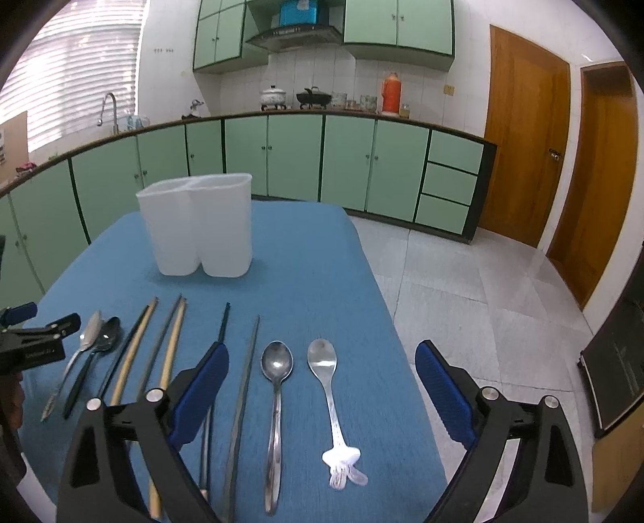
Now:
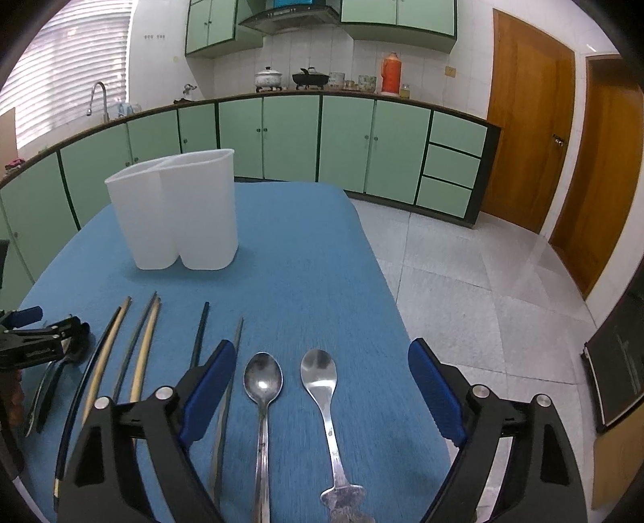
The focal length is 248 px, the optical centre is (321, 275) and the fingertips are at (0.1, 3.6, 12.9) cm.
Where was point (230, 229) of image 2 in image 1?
[246, 244]
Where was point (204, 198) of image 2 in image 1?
[227, 216]
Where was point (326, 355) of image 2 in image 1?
[328, 344]
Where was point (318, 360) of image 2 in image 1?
[322, 347]
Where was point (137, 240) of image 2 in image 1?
[163, 249]
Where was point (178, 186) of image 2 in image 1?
[204, 205]
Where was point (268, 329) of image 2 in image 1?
[281, 325]
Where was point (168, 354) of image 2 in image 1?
[194, 345]
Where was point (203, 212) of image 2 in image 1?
[225, 227]
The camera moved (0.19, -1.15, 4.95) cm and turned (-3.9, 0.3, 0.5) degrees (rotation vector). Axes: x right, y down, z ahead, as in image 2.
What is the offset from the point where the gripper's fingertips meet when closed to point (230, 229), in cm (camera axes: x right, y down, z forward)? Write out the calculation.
Match in image 1: (246, 244)
Lens distortion: too large to triangulate
Depth by eye ≈ 25.3 cm
Right of the camera ≈ -9.8 cm
Down from the camera ≈ -4.9 cm
Offset = (right, down, depth) - fingertips = (-9.8, -4.9, 25.3) - (0.1, 3.6, 12.9) = (-9.9, -8.5, 12.4) cm
Between the fingers? no
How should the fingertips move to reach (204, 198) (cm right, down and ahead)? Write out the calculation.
Match in image 1: (227, 216)
Lens distortion: too large to triangulate
Depth by eye ≈ 20.7 cm
Right of the camera ≈ -11.1 cm
Down from the camera ≈ -7.2 cm
Offset = (right, down, depth) - fingertips = (-11.1, -7.2, 20.7) - (0.1, 3.6, 12.9) = (-11.2, -10.8, 7.8) cm
Between the fingers? no
